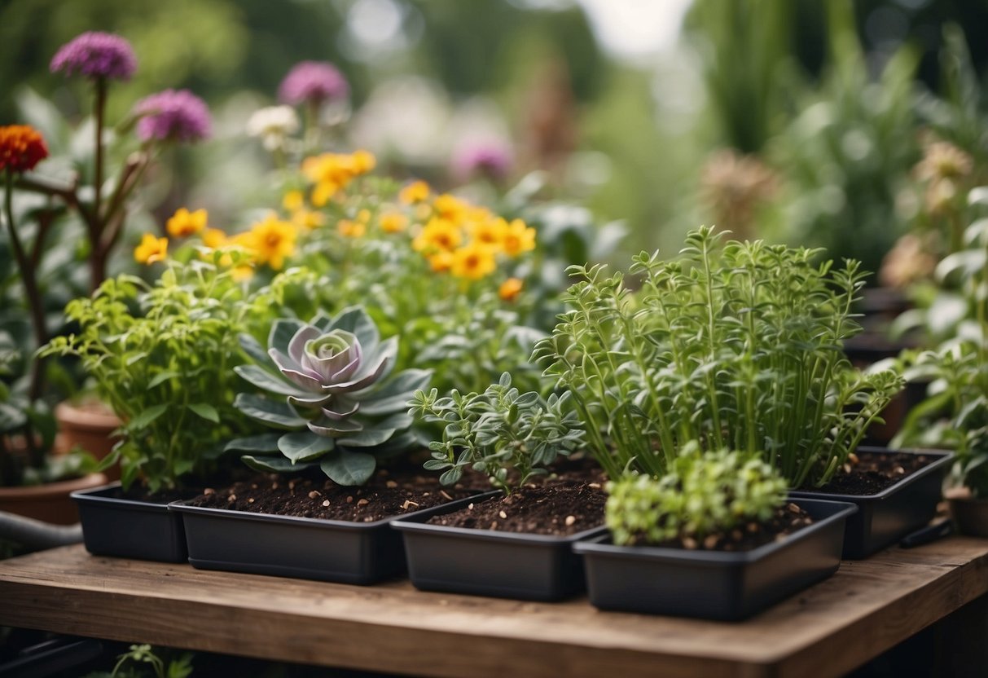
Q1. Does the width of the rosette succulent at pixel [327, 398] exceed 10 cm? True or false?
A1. True.

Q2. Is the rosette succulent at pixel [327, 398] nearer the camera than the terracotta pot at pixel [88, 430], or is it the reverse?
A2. It looks like the rosette succulent is nearer.

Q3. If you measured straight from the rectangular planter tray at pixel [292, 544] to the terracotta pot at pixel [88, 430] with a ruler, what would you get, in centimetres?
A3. Approximately 42.0 cm.

